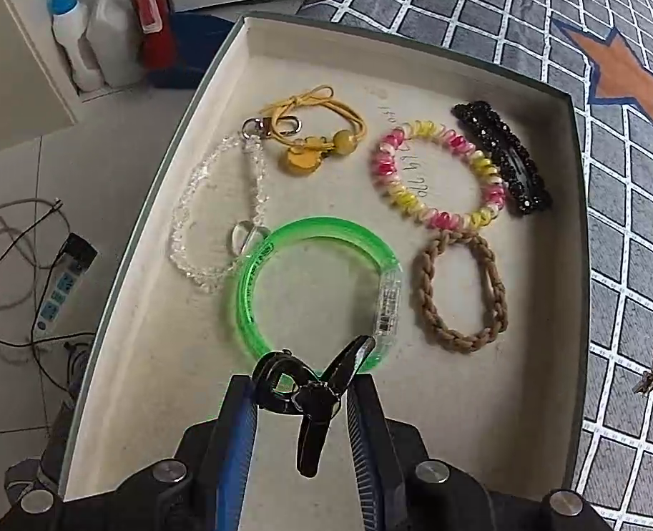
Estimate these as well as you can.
[request] Checking: how far is the surface at (x=21, y=38) from my camera right now? Measure in millimetres.
[reply] 622 mm.
[request] Is the surface at (x=46, y=49) nearer than 400 mm to the camera or not?
[reply] No
[request] How far from the surface at (x=11, y=247) is the surface at (x=21, y=38)? Measure in millimetres.
[reply] About 448 mm, straight-line.
[request] What's the depth of the surface at (x=558, y=41) in this frame? Measure in millimetres.
[reply] The camera is 311 mm from the surface at (x=558, y=41).
[request] camera to the surface at (x=522, y=454) distance pls
Measure in millimetres.
[reply] The surface at (x=522, y=454) sits about 190 mm away.
[request] So how far away from us is the surface at (x=11, y=247) in this picture? Measure in millimetres.
[reply] 782 mm or so.
